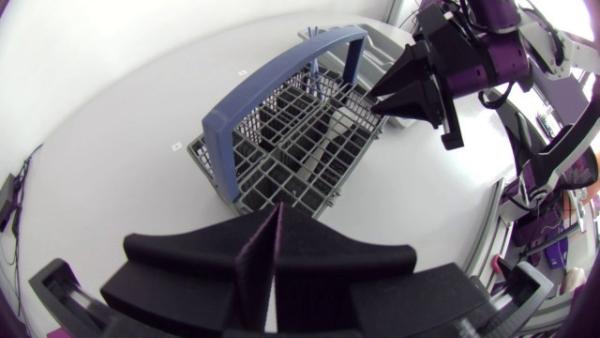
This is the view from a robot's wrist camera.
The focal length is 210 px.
Comparing how far pixel (221, 92) and pixel (292, 124) are from the camera, the nearer is pixel (292, 124).
Pixel (397, 71) sits 214 mm from the camera.
Taking depth into account, pixel (431, 82) and pixel (440, 107) are 28 mm apart.
Straight-line distance, pixel (397, 71) to pixel (292, 124): 139 mm.
The camera sees pixel (350, 211) at a depth of 304 mm.
